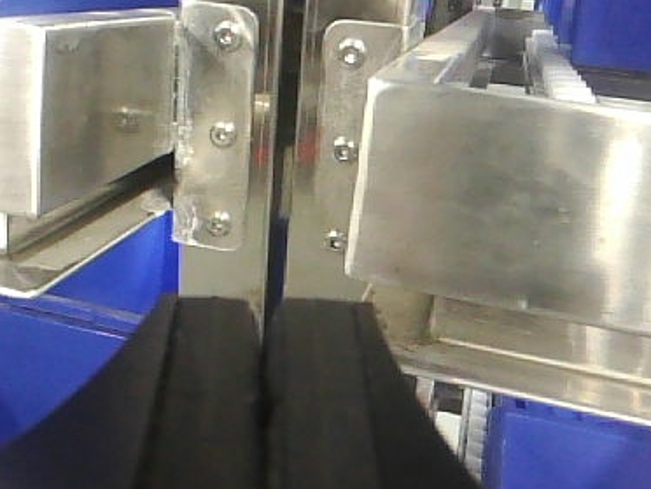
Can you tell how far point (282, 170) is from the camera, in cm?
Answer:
Around 42 centimeters.
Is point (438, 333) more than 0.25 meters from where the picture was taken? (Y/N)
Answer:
Y
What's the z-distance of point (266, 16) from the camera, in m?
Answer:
Maybe 0.39 meters.
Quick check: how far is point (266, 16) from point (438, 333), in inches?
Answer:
It's about 6 inches.
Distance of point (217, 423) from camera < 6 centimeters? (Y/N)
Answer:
N
